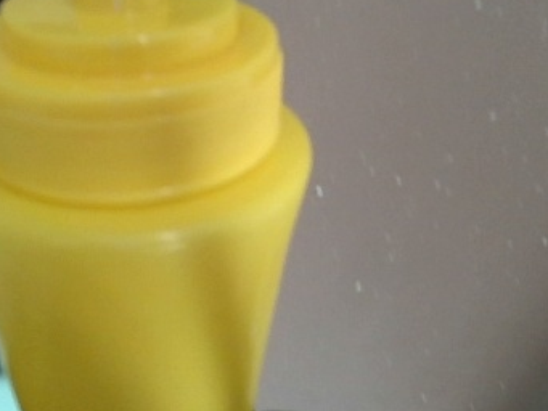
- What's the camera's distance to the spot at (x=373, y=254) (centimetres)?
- About 28.8 cm.
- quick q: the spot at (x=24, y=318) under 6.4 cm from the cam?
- Nope.
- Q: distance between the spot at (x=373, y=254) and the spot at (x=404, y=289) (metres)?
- About 0.038 m.
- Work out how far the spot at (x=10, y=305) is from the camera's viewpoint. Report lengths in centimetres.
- About 9.0 cm.
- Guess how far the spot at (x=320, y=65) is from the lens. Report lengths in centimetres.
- About 20.9 cm.
